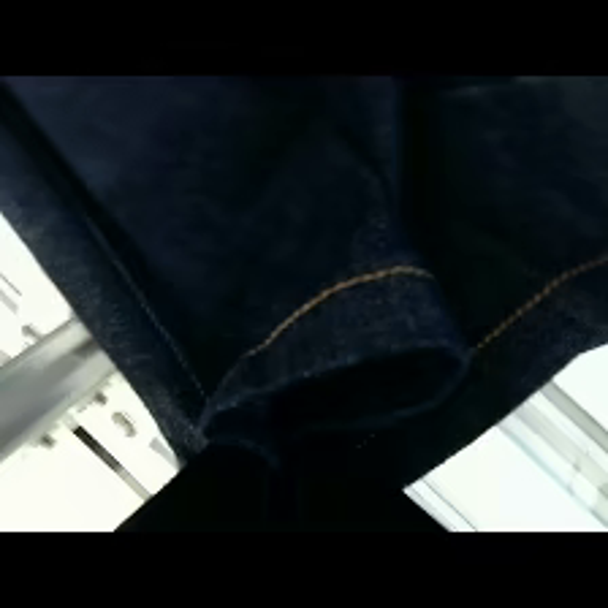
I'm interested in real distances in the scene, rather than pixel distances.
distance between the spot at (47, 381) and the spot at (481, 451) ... 20.9 cm
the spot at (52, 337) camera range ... 32.7 cm
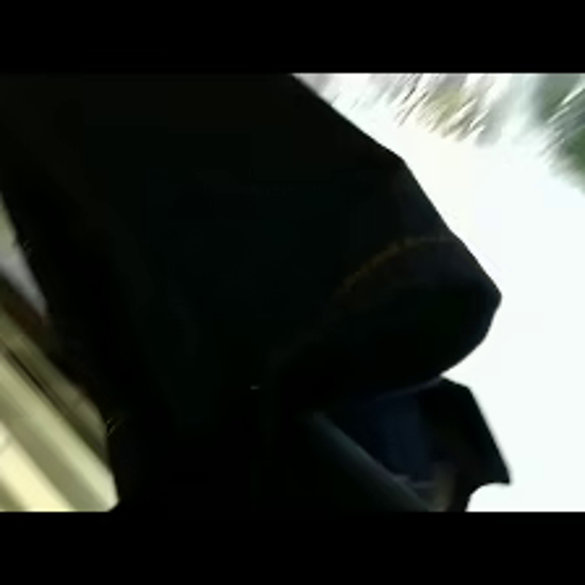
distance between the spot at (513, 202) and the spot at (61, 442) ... 40.7 cm
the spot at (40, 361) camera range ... 53.6 cm
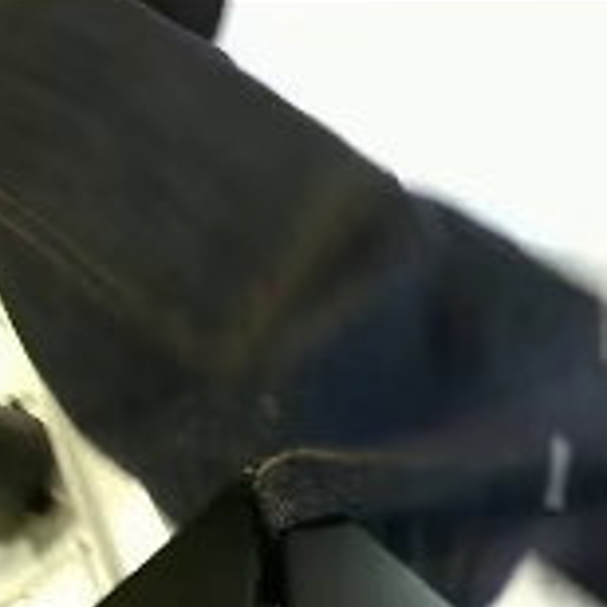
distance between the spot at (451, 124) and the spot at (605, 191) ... 12.0 cm
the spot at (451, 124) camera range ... 64.0 cm
